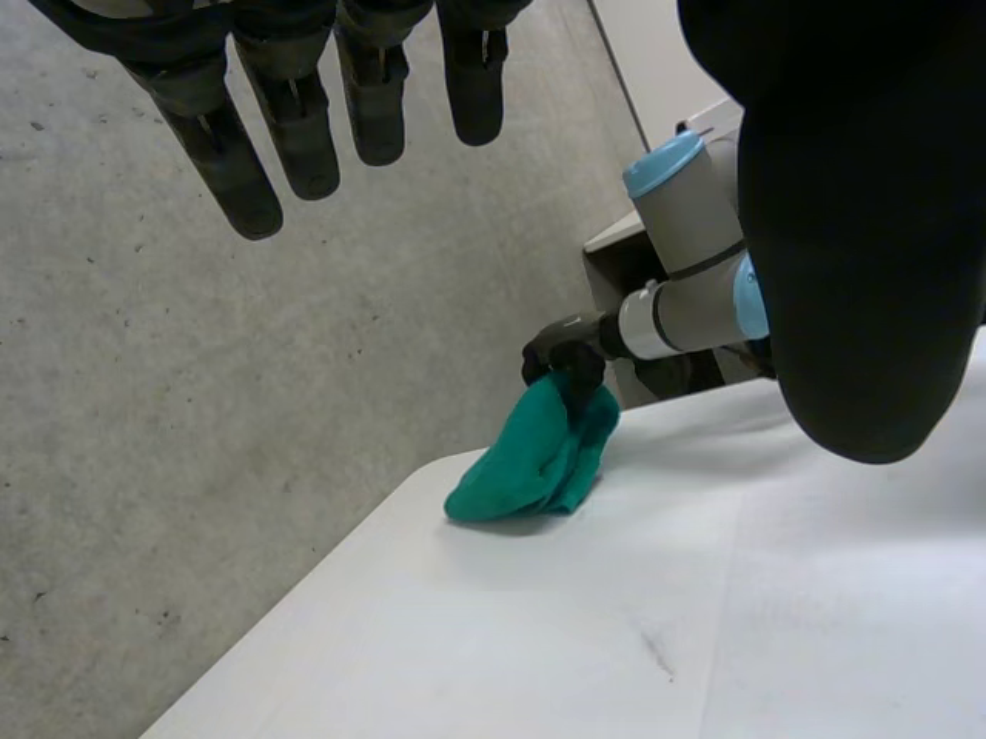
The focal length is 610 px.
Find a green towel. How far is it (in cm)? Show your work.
Location: (539, 468)
Opposite edges: (501, 433), (586, 496)
Size in pixels = sqrt((586 - 501)^2 + (496 - 433)^2) = 106 px
True size: about 10.6 cm
Depth = focal length * true size / size in pixels = 610 * 10.6 / 106 = 61.0 cm
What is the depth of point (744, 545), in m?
0.435
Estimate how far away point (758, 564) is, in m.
0.410
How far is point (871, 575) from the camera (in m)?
0.359
